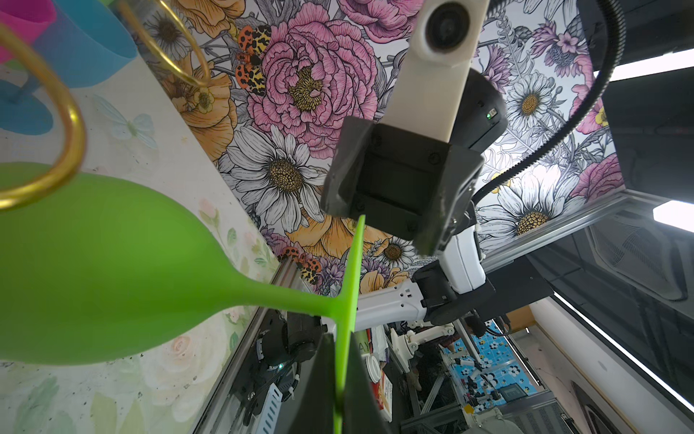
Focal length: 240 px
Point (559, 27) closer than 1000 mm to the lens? Yes.
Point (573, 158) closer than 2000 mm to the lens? Yes.
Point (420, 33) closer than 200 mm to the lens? Yes.
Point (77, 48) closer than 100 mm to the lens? No.
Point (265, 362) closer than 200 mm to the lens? No.
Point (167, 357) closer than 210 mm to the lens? No.
